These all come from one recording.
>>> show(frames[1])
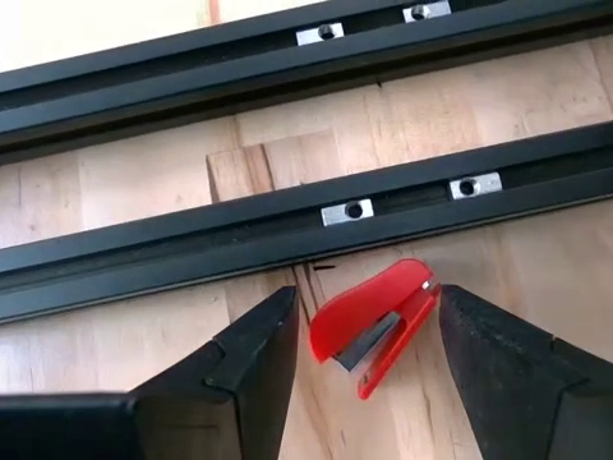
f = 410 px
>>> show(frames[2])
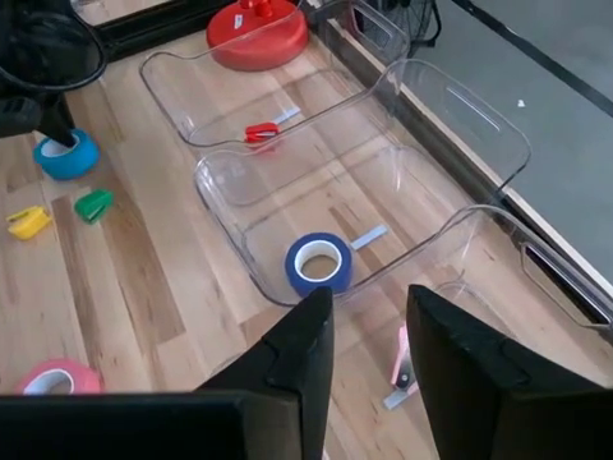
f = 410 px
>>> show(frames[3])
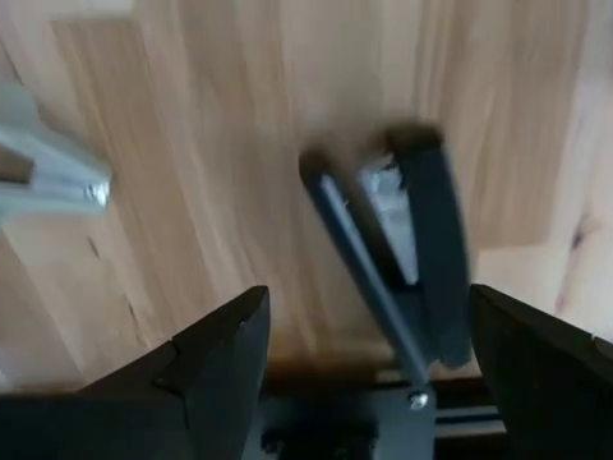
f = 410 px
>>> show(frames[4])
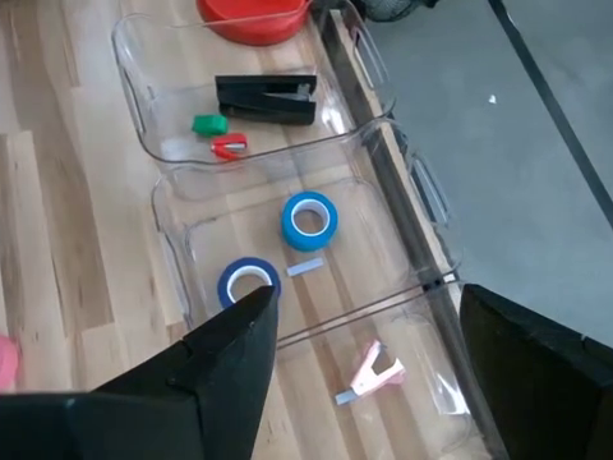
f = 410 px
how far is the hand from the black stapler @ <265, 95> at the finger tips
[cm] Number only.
42.8

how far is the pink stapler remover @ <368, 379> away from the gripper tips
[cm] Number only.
34.1

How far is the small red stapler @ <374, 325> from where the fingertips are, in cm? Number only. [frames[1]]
0.9

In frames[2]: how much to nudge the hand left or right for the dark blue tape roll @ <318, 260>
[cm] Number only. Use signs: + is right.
-2.8

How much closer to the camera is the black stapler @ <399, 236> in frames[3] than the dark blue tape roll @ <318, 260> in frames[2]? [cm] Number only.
22.7

